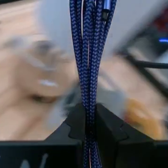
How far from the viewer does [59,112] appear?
0.363 meters

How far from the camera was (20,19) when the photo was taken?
1.555ft

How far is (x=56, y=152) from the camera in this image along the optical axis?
0.035 meters

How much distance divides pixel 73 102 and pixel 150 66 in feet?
1.901

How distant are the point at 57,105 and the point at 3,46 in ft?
0.686

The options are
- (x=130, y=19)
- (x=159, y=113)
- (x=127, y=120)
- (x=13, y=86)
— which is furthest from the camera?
(x=159, y=113)

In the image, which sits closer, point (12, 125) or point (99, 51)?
point (99, 51)

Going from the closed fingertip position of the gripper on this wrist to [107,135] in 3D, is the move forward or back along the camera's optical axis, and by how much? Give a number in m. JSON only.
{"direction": "back", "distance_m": 0.039}

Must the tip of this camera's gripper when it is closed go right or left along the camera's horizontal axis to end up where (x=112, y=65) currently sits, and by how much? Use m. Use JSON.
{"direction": "right", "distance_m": 0.122}

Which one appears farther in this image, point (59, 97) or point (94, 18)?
point (59, 97)

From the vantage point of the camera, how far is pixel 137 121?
472 millimetres

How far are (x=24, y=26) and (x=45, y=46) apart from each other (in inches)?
5.32

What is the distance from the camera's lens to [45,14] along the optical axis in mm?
221

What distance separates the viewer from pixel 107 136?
7.1cm

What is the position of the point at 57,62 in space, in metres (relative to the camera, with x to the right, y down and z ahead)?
(-0.074, -0.058, 0.413)

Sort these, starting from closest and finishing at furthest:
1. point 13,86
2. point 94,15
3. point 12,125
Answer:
point 94,15
point 12,125
point 13,86

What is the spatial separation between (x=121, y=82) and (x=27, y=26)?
418 millimetres

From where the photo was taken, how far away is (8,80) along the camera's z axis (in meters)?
0.338

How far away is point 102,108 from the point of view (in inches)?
3.87

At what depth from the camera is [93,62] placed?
0.095 meters

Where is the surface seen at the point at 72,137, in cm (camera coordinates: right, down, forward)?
(-0.5, 2.1, 6.0)

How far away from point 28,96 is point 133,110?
307 mm

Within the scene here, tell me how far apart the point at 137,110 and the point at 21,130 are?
1.083 feet

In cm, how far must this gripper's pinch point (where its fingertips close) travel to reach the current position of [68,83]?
29.3

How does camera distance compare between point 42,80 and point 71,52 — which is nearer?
point 71,52

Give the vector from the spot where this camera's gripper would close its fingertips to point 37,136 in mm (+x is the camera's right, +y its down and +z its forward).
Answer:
(-101, 88, 198)

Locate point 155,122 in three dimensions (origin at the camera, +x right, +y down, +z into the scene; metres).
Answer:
(0.211, 0.113, 0.454)
